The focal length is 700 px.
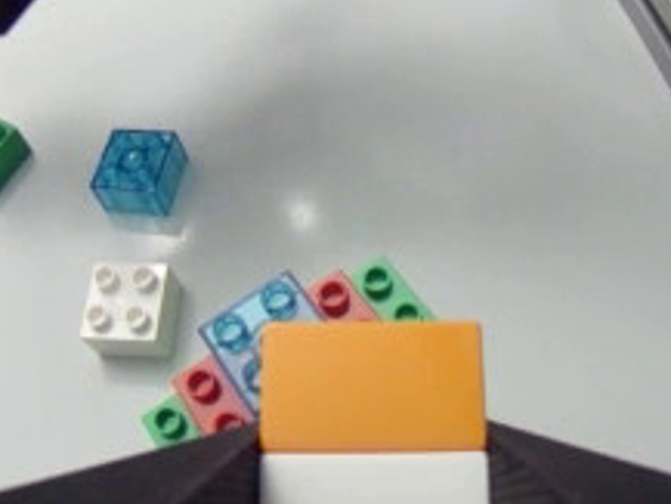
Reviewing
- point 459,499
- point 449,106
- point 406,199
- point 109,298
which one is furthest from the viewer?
point 449,106

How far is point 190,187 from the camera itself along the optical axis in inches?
11.77

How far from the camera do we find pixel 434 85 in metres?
0.313

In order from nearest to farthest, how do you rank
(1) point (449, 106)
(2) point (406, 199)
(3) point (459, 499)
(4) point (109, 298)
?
(3) point (459, 499) → (4) point (109, 298) → (2) point (406, 199) → (1) point (449, 106)

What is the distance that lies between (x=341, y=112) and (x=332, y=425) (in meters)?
0.232

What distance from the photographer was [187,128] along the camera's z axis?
0.315 m

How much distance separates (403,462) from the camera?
0.091 meters

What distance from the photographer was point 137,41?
348 millimetres

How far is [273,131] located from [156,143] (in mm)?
54

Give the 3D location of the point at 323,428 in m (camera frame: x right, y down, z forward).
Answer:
(-0.002, 0.024, 0.094)

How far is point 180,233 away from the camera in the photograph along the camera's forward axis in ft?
0.945

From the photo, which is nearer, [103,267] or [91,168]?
[103,267]

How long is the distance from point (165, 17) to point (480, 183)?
19.4cm

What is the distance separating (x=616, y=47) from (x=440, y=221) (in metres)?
0.134

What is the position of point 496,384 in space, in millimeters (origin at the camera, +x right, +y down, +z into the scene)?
(57, 48, 244)

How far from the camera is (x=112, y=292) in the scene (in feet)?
0.840

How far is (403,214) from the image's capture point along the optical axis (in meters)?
0.281

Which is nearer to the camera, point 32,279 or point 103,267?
point 103,267

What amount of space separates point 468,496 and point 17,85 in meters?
0.341

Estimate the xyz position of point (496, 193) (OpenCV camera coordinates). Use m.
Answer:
(0.066, -0.024, 0.282)

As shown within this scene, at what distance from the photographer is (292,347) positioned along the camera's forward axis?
0.321 feet

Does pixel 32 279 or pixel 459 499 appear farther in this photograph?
pixel 32 279

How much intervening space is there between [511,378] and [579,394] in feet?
0.084
